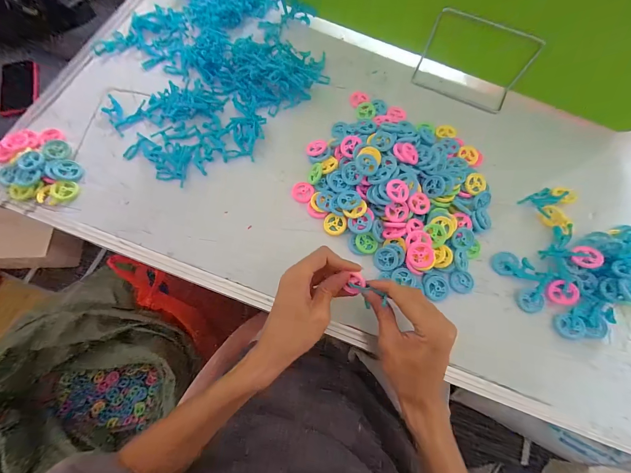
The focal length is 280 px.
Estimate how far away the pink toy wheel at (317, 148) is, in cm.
39.5
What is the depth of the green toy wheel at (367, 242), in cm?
35.3
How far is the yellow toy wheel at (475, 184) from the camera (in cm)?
37.3
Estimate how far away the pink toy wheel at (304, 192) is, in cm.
37.7
